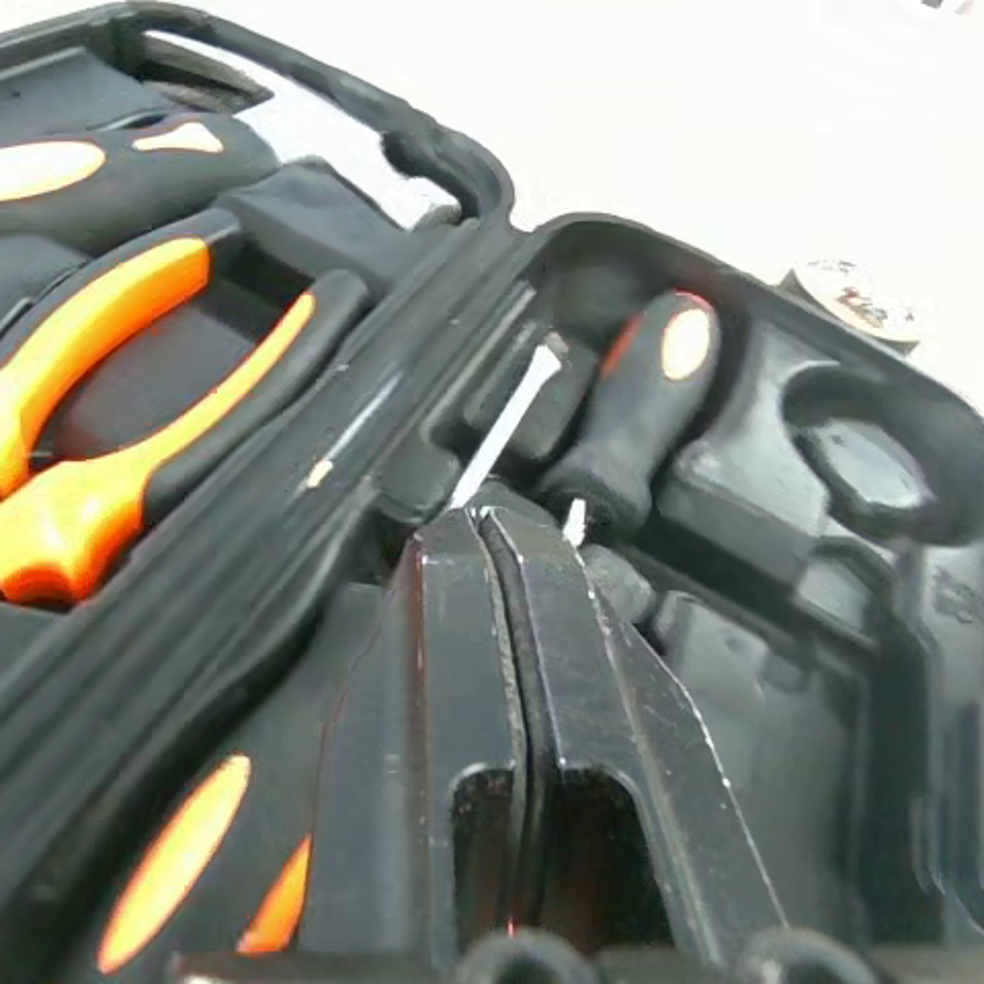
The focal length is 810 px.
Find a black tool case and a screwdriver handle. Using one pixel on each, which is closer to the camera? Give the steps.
Black tool case: pixel (708, 747), depth ≈ 6.3 cm
Screwdriver handle: pixel (657, 370), depth ≈ 19.8 cm
Depths: 6.3 < 19.8
Answer: black tool case
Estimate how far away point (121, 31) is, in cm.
23.9
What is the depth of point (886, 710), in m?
0.168
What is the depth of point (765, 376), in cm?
21.1
